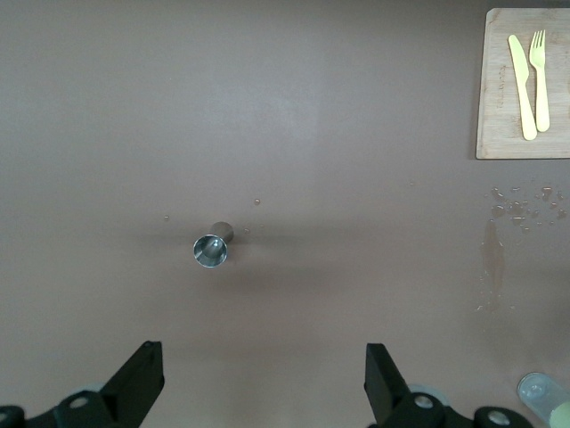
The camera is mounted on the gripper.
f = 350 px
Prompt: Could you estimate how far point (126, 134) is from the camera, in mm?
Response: 556 mm.

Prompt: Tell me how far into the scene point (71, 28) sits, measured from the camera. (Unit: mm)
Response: 522 mm.

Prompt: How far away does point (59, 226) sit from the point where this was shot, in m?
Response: 0.58 m.

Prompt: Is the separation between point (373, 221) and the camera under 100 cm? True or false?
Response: True.

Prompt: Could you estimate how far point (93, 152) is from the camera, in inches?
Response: 22 in.

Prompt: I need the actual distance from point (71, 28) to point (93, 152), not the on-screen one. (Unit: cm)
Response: 19 cm.

